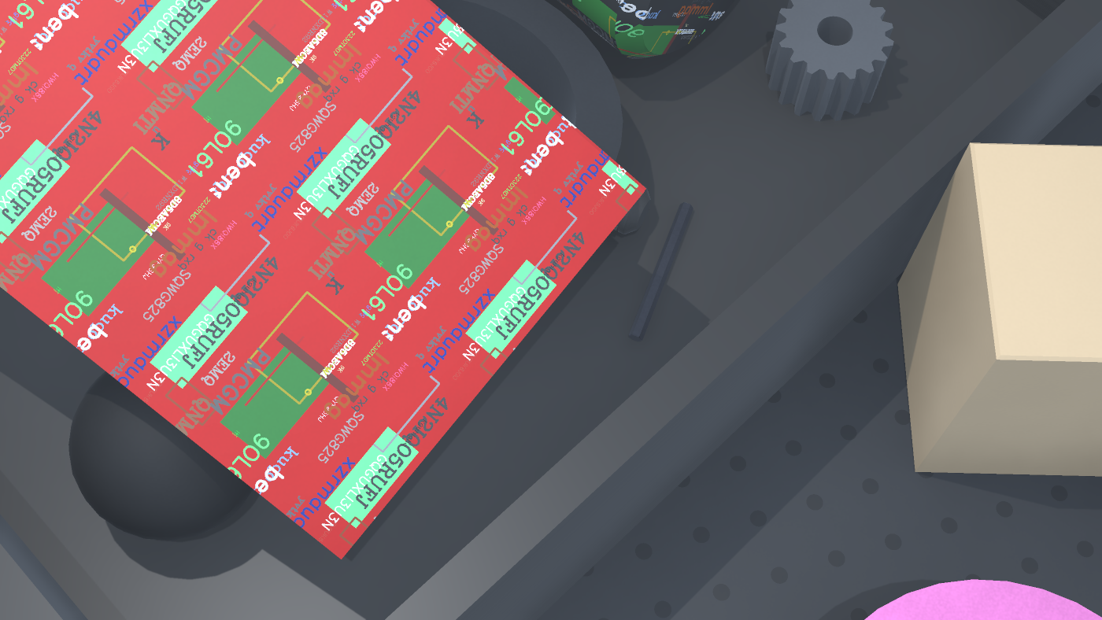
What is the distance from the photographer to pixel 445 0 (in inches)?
17.21

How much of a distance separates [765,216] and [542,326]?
0.265 ft

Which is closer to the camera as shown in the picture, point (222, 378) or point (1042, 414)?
point (222, 378)

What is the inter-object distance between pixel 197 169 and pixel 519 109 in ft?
0.270

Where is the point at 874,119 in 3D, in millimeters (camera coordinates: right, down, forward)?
(107, -63, 475)

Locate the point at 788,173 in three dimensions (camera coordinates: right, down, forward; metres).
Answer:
(0.077, -0.044, 0.466)

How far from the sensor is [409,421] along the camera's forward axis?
36.5 cm

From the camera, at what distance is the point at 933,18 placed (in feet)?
1.618

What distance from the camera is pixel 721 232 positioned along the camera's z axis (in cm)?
45.6

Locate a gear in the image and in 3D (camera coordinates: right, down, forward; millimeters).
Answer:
(828, 55), at (88, -81, 457)

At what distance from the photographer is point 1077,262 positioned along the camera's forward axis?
0.361 metres

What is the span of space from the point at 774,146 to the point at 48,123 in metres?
0.229

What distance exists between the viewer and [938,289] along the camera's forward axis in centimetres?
40.4

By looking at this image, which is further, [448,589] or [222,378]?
[222,378]

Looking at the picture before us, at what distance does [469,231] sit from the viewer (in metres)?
0.368

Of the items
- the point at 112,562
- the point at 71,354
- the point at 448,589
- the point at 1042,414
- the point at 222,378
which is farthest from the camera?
the point at 71,354

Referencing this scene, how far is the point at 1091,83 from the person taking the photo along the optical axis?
1.546 ft

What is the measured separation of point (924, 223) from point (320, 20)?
18.4 centimetres
